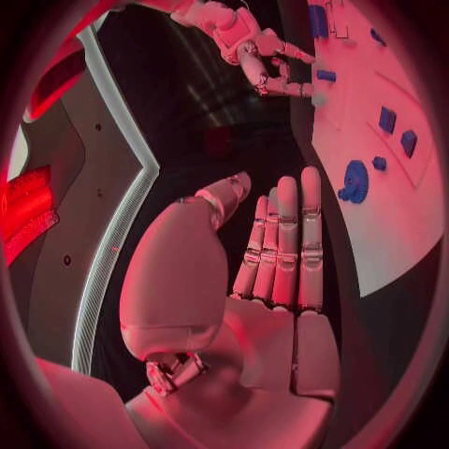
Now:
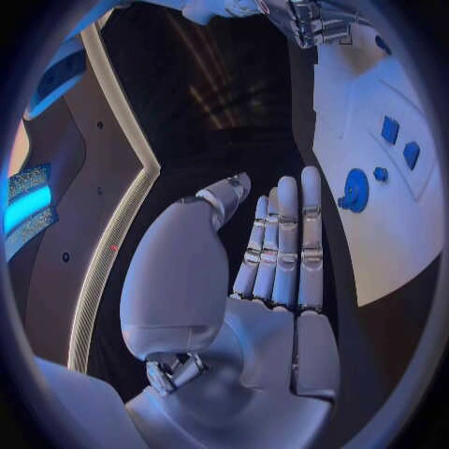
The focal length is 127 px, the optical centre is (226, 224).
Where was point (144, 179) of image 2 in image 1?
[144, 179]
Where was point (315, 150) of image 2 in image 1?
[314, 144]
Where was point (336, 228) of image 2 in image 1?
[336, 220]
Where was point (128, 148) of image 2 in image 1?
[127, 149]
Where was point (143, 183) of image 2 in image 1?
[143, 184]
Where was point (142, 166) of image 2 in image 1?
[142, 167]
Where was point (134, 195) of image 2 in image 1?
[134, 196]
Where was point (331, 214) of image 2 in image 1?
[331, 205]
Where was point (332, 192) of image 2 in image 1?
[332, 184]
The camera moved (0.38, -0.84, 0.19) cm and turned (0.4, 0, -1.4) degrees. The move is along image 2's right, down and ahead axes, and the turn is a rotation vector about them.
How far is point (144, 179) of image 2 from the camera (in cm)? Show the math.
In image 1: (144, 179)
Lens distortion: too large to triangulate
Depth by eye: about 139.5 cm
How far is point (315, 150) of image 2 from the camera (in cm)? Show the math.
In image 1: (314, 144)
Lens distortion: too large to triangulate
Depth by eye: about 31.2 cm
